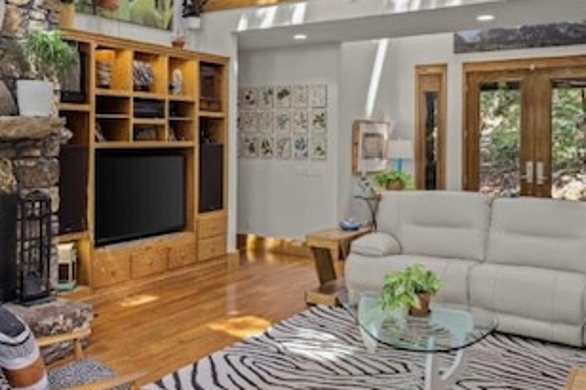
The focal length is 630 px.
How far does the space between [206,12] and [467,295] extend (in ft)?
13.2

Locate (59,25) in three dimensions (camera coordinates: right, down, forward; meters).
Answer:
(-1.83, -1.33, 4.84)

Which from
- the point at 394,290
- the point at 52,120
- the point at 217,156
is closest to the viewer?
the point at 394,290

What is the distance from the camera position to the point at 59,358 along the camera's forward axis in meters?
4.01

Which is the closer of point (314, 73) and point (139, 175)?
point (139, 175)

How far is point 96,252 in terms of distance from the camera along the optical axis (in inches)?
212

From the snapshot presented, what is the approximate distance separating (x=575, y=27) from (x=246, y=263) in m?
4.45

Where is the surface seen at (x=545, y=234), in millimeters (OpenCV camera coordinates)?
(1830, 280, 4688)

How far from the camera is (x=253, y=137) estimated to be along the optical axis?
7899 mm

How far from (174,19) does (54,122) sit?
2.76 m

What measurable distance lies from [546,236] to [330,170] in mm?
3079

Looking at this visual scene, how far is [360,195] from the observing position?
7270 millimetres

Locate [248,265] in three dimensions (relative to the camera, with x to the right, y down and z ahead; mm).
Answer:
(-486, 741, 6828)

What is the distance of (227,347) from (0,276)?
1558mm

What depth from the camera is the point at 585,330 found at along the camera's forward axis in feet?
13.8

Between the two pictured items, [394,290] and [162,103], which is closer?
[394,290]

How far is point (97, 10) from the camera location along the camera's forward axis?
569 centimetres

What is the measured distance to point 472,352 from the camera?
4130 millimetres

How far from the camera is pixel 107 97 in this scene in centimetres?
564

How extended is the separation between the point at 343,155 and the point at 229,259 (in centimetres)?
177

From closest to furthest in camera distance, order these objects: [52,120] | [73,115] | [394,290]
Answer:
[394,290] → [52,120] → [73,115]

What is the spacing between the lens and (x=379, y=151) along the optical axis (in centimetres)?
725

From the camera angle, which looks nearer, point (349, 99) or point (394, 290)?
point (394, 290)
